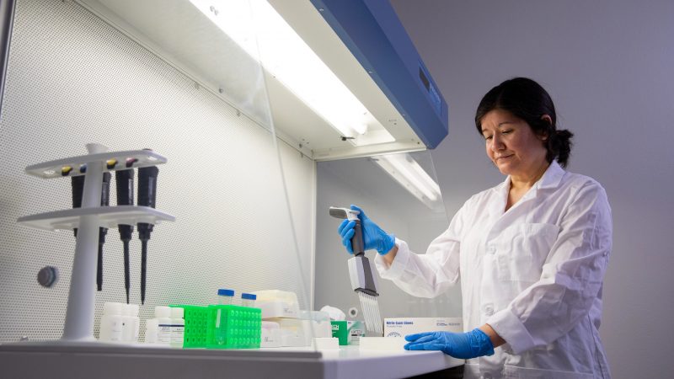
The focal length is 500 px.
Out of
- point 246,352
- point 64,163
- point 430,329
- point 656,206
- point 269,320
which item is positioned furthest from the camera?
point 656,206

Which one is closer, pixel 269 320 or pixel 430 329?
pixel 269 320

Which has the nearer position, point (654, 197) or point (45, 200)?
point (45, 200)

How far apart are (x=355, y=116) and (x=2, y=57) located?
1088 mm

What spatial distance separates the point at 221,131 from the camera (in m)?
1.17

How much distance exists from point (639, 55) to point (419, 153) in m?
1.40

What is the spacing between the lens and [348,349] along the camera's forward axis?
1178 millimetres

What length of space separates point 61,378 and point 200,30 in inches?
27.2

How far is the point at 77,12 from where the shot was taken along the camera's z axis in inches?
39.7

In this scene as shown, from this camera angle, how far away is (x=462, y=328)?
1648 millimetres

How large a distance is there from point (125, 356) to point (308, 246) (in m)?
1.26

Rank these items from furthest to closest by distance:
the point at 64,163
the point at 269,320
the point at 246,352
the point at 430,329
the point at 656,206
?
the point at 656,206 > the point at 430,329 > the point at 269,320 > the point at 64,163 > the point at 246,352

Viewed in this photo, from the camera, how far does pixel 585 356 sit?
1328 millimetres

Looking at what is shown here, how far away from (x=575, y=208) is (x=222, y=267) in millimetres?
991

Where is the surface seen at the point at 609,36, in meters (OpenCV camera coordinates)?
(1.40, -0.78, 2.55)

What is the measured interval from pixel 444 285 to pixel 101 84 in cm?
124

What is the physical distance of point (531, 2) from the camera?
2.79 metres

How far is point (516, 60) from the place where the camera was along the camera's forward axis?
2736 millimetres

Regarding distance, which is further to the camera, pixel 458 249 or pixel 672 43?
pixel 672 43

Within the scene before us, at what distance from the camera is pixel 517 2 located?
9.26ft

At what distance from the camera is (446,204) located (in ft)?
8.79

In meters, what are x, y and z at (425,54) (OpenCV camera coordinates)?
(0.52, -0.80, 2.96)

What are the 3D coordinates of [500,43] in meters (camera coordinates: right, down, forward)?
(0.92, -0.82, 2.80)
